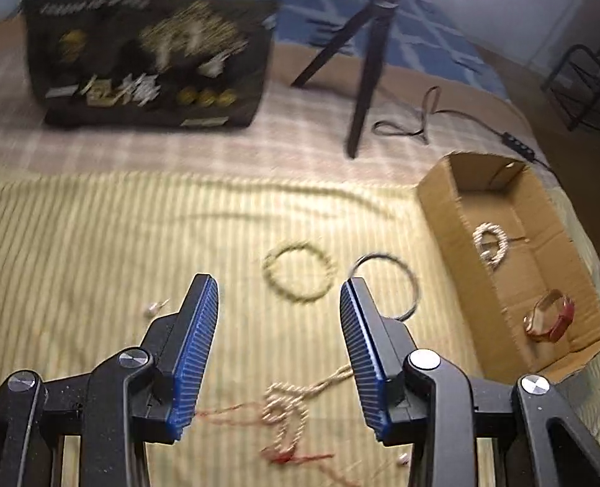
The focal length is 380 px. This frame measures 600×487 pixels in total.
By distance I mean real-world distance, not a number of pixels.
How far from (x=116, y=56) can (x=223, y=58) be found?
10.0cm

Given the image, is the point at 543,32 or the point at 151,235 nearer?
the point at 151,235

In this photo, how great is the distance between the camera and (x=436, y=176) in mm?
379

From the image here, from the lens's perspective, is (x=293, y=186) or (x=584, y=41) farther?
(x=584, y=41)

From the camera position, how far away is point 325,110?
454mm

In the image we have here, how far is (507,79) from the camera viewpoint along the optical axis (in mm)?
1569

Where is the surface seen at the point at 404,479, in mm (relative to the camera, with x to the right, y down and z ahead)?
(86, 194, 261)

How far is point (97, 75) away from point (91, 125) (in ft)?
0.200

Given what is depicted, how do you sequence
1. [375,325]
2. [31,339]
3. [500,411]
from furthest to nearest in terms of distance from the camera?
[31,339] → [375,325] → [500,411]

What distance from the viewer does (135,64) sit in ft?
0.971

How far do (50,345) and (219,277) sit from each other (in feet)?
0.483

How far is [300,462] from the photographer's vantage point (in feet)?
0.820

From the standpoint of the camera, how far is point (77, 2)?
229 millimetres

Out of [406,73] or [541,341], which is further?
[406,73]

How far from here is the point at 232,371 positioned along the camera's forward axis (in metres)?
0.271

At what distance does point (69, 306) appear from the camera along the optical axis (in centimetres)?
25.0

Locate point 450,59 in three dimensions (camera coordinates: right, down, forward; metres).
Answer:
(0.327, -0.377, 0.700)

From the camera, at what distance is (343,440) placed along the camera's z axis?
0.875ft

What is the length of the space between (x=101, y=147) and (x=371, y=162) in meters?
0.295

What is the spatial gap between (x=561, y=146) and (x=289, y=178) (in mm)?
1613

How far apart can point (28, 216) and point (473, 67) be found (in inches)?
33.54

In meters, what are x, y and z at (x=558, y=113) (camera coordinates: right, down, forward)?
(1.371, -0.620, 1.589)

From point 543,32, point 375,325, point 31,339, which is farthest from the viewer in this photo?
point 543,32
